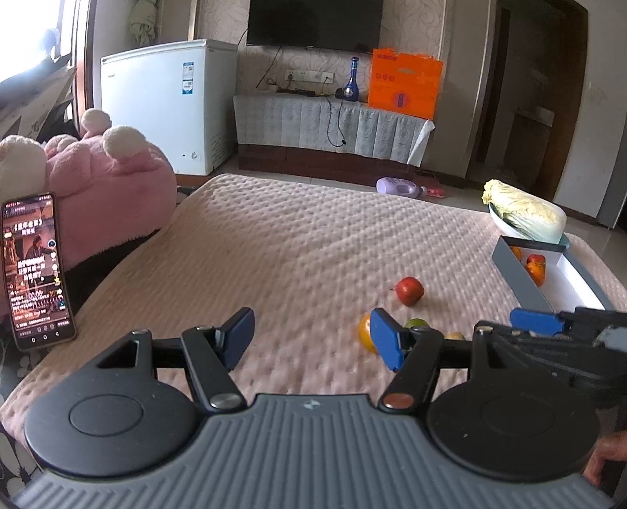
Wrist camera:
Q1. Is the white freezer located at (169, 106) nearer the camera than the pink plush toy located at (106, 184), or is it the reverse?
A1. the pink plush toy

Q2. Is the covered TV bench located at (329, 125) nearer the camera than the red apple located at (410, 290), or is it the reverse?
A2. the red apple

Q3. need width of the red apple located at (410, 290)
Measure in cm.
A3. 3.1 centimetres

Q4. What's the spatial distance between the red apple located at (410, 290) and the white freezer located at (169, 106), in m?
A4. 1.750 metres

